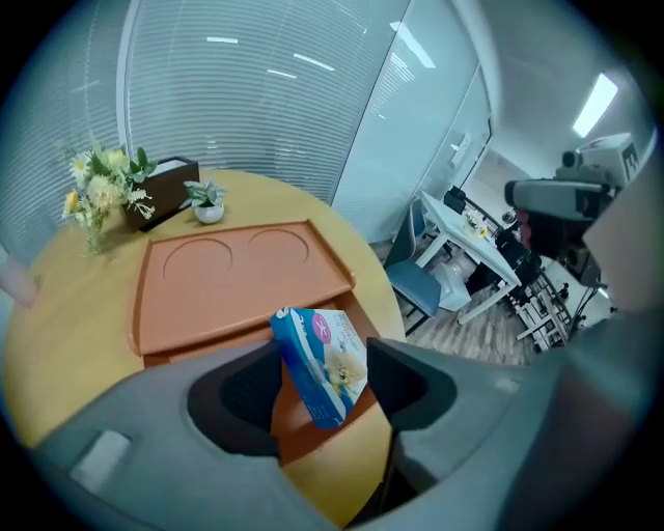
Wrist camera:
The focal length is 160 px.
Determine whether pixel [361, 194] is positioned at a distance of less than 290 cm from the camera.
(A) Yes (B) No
A
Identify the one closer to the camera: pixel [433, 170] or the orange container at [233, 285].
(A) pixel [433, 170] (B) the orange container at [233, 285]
B
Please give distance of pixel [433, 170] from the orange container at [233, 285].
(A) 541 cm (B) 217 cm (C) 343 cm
B
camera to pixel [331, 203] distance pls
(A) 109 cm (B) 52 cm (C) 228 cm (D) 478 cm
A
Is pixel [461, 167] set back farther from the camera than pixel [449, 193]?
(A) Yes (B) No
B
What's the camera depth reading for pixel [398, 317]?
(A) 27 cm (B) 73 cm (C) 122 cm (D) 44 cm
A
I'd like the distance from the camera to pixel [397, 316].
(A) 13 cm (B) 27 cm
B
